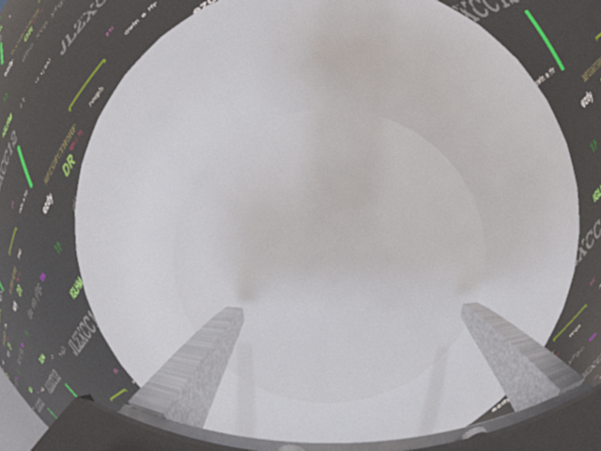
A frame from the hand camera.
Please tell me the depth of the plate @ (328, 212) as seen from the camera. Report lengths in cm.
10.7 centimetres.
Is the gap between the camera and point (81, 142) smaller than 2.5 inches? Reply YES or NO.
NO.
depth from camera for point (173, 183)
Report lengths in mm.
108 millimetres.
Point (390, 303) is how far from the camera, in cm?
11.3 centimetres.
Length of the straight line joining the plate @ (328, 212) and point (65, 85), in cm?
18.0 centimetres.
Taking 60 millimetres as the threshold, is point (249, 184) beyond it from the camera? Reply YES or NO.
YES.
